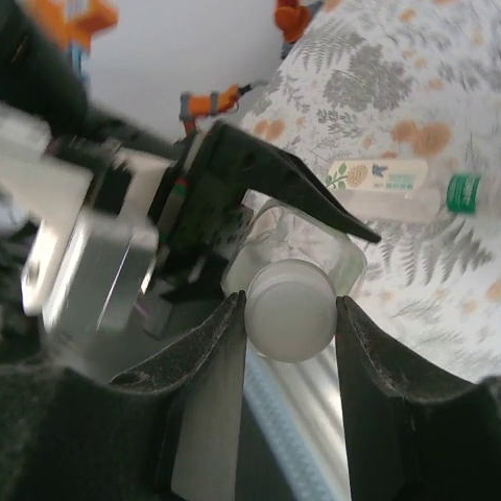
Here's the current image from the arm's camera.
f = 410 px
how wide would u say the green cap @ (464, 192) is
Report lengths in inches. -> 1.0 inches
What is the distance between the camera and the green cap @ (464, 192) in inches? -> 15.1 inches
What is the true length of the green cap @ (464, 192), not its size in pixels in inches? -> 1.5 inches
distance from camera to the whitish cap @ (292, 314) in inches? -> 5.3 inches
